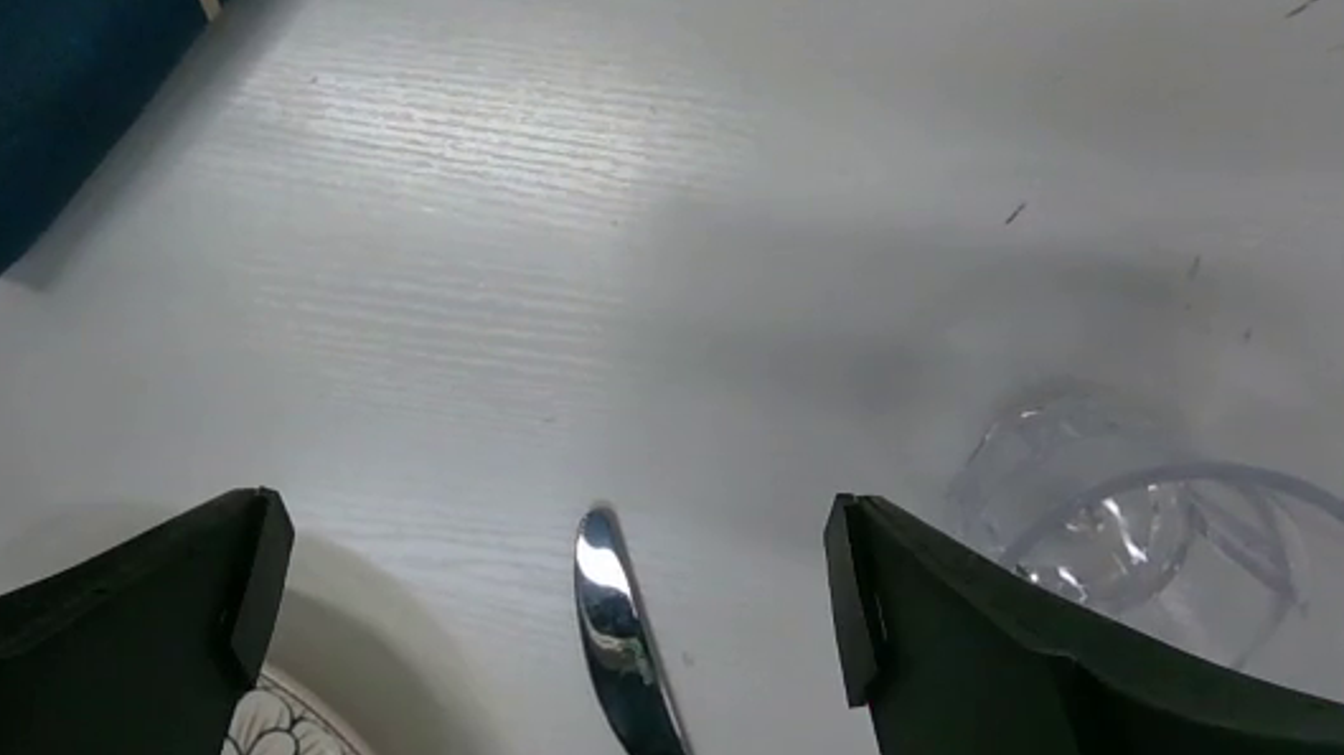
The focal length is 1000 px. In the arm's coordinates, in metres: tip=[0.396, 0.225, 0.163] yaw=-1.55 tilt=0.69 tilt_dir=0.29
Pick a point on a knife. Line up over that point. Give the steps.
Knife: pixel (628, 680)
Where the gripper would land: (683, 351)
Gap right in the image ≈ -0.015 m
Gap up in the image ≈ -0.106 m
Image right, in the arm's axes = (cos(yaw), sin(yaw)) = (cos(-1.55), sin(-1.55)) = (0.021, -1.000)
Image up, in the arm's axes = (-sin(yaw), cos(yaw)) = (1.000, 0.021)
Move = gap right * image right + gap up * image up = -0.015 * (0.021, -1.000) + (-0.106) * (1.000, 0.021) = (-0.106, 0.013) m
Target = tip + move = (0.396, 0.225) + (-0.106, 0.013) = (0.290, 0.238) m
Distance to move = sqrt((-0.106)^2 + 0.013^2) = 0.107 m
Lined up already (within 0.02 m)? 0.107 >= 0.02, so no
